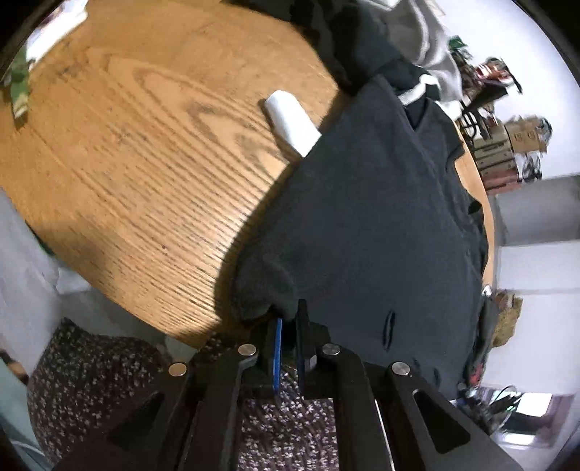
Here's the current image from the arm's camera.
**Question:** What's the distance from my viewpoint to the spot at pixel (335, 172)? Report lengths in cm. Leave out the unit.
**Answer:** 13.0

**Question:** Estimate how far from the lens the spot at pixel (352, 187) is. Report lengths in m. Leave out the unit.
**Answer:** 0.137

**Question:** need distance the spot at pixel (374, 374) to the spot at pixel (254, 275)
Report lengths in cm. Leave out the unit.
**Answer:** 6.6

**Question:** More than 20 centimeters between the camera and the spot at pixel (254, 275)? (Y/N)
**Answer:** N

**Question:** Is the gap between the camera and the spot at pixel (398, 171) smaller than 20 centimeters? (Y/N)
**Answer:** Y

